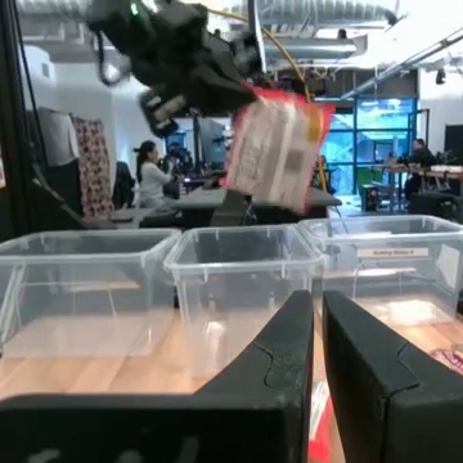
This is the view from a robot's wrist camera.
Tell the distance of the fingers tips to the packet at <274, 147>.
A. 15 inches B. 32 inches
A. 15 inches
